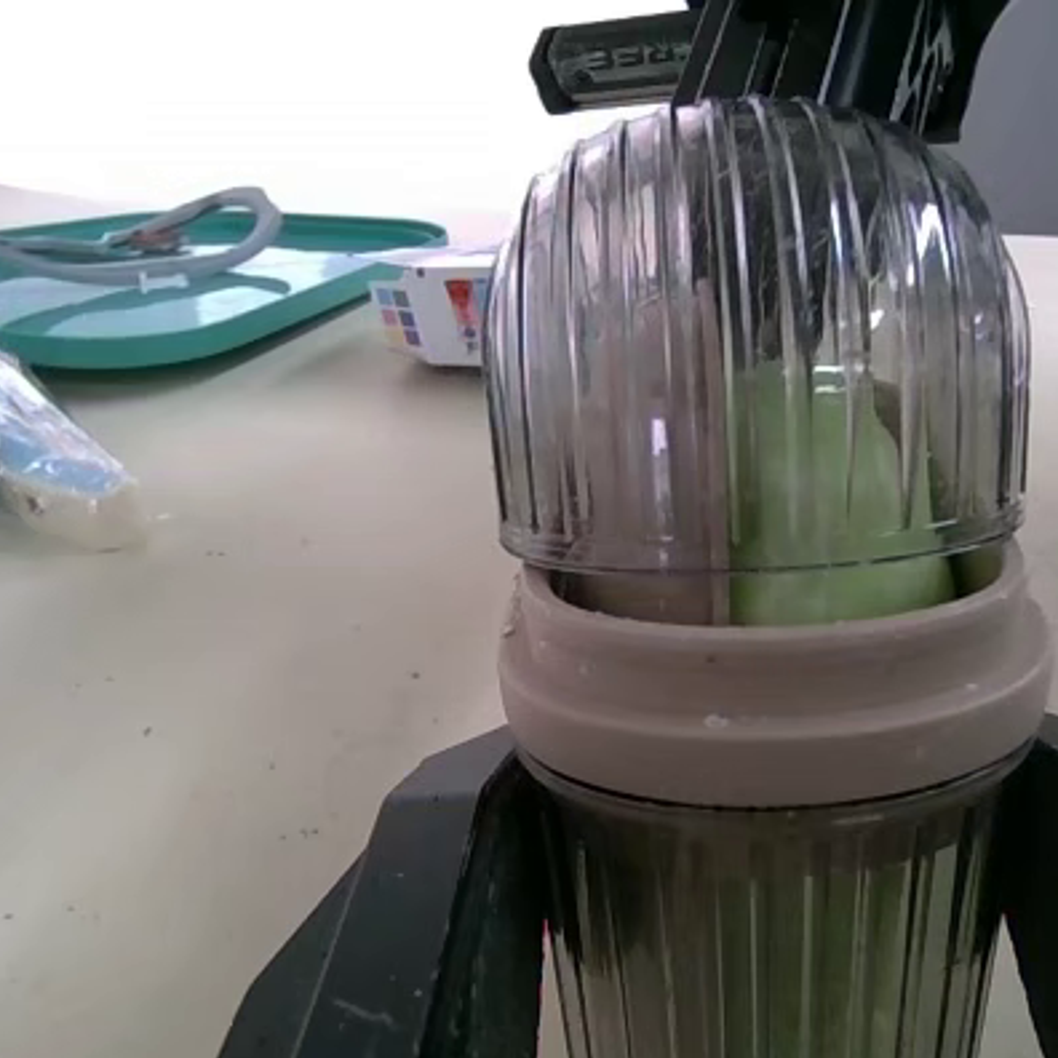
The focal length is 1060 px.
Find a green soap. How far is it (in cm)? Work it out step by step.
Pixel: (848, 506)
Edge pixels: (842, 388), (842, 618)
Size in the image = 618 - 388 = 230 px
True size: about 1.5 cm
Depth = focal length * true size / size in the image = 1060 * 1.5 / 230 = 6.9 cm
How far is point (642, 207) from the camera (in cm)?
7.0
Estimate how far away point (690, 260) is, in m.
0.068
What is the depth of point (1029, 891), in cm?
8.2
